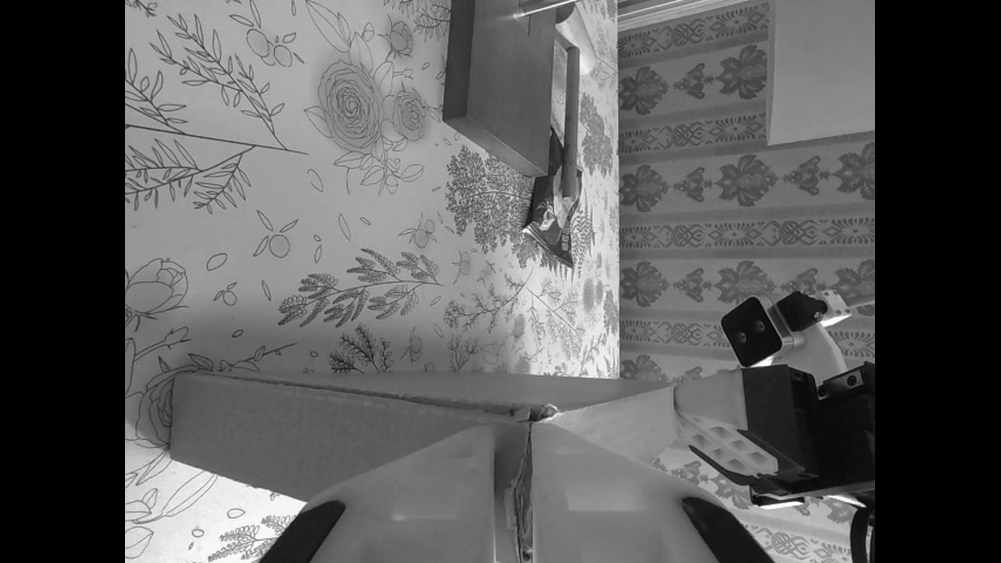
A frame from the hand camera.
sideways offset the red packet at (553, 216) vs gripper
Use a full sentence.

The side-to-side move that centers the gripper on the red packet at (553, 216) is 39 mm right.

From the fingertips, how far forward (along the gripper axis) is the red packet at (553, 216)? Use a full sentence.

Measured along the approach axis, the fingertips are short of the red packet at (553, 216) by 307 mm.

